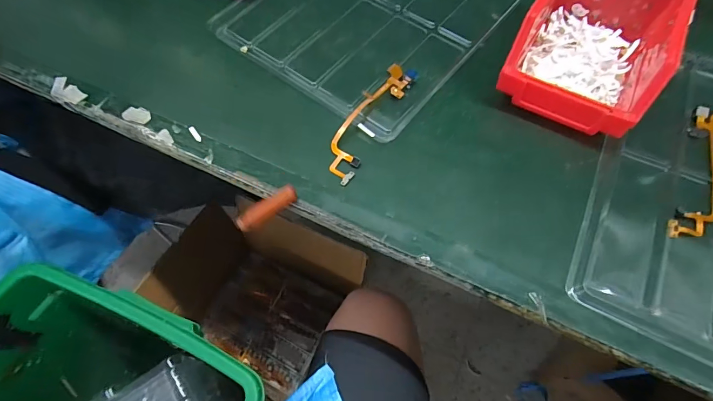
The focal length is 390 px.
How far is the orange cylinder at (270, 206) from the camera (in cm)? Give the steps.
Edge pixels: (238, 228), (294, 188)
True size ≈ 5.1 cm
Apparent size = √((294 - 238)² + (228 - 188)²) = 69 px
Depth = focal length × true size / apparent size = 390 × 5.1 / 69 = 28.8 cm
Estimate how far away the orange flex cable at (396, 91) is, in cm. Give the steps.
Edge pixels: (400, 67), (332, 173)
True size ≈ 10.7 cm
Apparent size = √((400 - 332)² + (173 - 67)²) = 126 px
Depth = focal length × true size / apparent size = 390 × 10.7 / 126 = 33.1 cm
